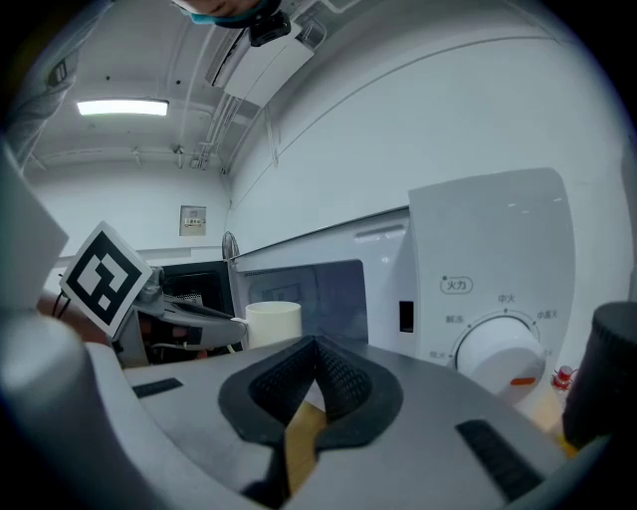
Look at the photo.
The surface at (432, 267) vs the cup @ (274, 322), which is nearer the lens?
surface at (432, 267)
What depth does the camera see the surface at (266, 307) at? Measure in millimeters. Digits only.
202
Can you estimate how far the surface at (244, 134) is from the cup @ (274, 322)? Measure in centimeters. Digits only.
280.6
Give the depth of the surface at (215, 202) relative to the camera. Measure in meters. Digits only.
2.388
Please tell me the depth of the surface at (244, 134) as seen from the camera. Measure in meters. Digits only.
1.806
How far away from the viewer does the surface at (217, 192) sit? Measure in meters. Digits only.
2.408
